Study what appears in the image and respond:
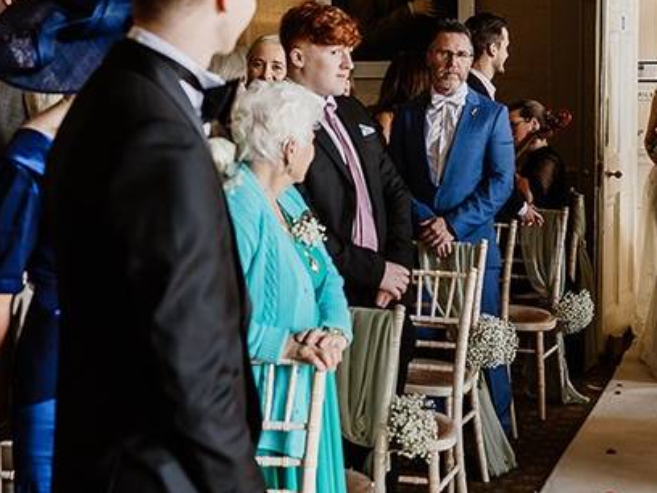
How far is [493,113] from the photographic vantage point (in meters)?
5.58

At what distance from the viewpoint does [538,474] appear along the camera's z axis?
560 cm

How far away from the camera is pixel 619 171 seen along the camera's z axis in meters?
7.88

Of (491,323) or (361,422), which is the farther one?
(491,323)

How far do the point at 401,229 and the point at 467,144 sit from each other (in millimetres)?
894

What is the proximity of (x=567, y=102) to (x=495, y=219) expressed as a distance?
2643 millimetres

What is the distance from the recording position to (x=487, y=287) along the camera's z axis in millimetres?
5689

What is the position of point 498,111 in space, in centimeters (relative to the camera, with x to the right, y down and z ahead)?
(70, -55, 560)

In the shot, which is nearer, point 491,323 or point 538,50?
point 491,323

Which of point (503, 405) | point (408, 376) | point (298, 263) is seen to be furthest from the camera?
point (503, 405)

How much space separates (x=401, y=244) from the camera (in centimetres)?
478

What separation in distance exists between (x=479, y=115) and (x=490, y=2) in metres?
3.33

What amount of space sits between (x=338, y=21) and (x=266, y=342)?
1551 mm

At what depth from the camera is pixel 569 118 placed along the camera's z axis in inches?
301

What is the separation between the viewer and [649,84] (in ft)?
32.1

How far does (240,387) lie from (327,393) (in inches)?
55.3

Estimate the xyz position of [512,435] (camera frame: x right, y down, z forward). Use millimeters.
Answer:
(803, 823, 5950)

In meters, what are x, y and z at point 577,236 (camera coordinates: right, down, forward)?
(1.28, -0.05, 6.99)

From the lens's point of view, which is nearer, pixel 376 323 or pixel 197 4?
pixel 197 4

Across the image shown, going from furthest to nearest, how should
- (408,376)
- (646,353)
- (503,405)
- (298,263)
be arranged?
1. (646,353)
2. (503,405)
3. (408,376)
4. (298,263)

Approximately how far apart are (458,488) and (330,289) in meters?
1.63

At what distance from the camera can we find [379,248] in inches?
183

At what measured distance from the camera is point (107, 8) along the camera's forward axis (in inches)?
97.9
